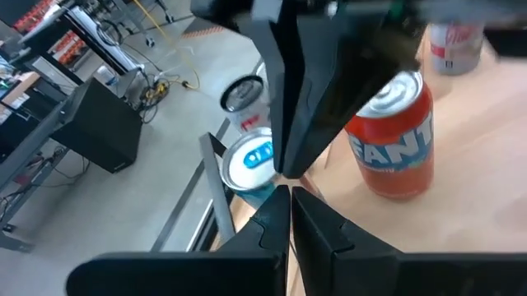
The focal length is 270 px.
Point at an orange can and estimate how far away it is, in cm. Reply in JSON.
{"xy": [390, 127], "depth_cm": 17.7}
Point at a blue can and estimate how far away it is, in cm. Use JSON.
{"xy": [248, 173], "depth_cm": 18.5}
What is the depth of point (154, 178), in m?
1.98
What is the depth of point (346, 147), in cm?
37.2
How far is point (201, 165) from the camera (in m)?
1.82
